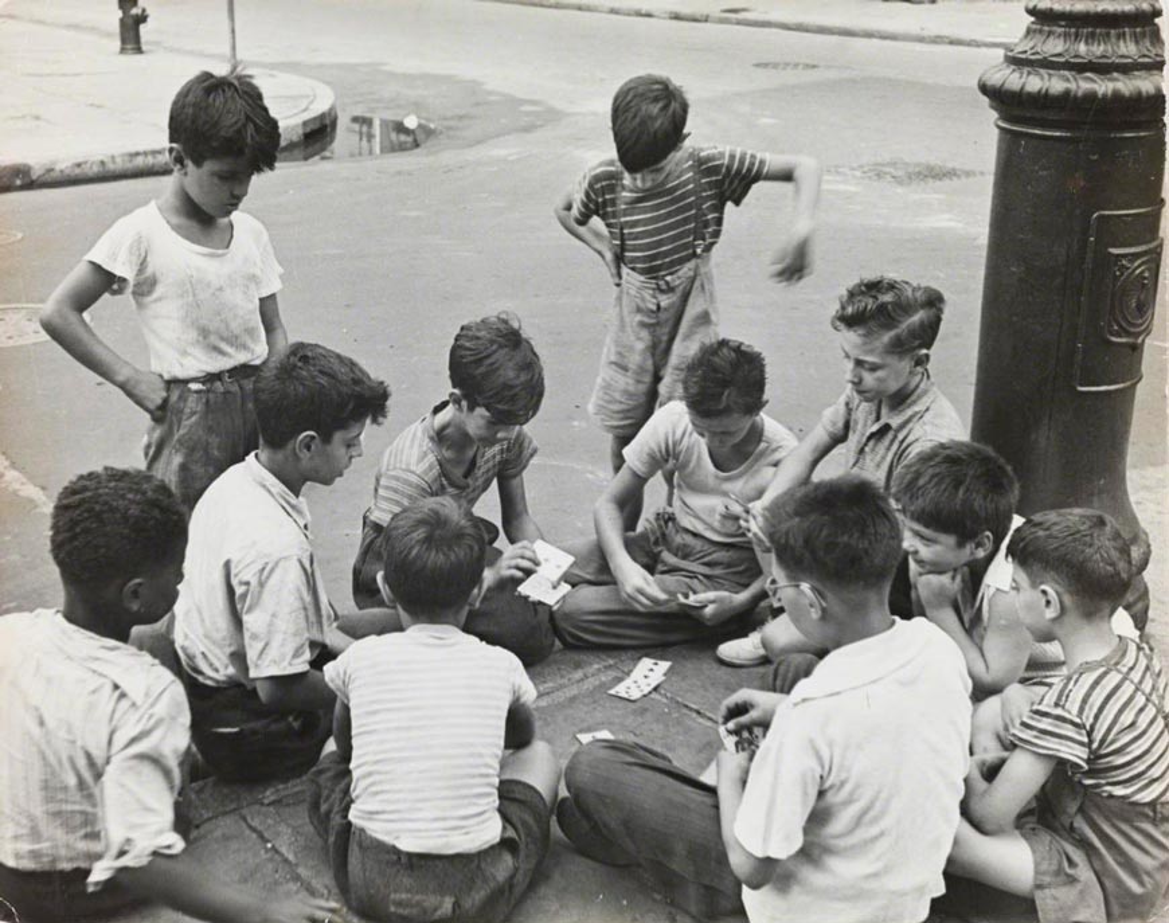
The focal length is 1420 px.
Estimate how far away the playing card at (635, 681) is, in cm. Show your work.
Edges: (608, 694), (671, 662)
Actual span ≈ 20.6 cm
Apparent span = √((671 - 608)² + (694 - 662)²) = 71 px
Distance from the camera = focal length · actual span / apparent span = 1420 · 20.6 / 71 = 412.0 cm
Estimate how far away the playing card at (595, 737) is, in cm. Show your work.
Edges: (576, 739), (612, 734)
Actual span ≈ 9.8 cm
Apparent span = √((612 - 576)² + (739 - 734)²) = 36 px
Distance from the camera = focal length · actual span / apparent span = 1420 · 9.8 / 36 = 386.6 cm
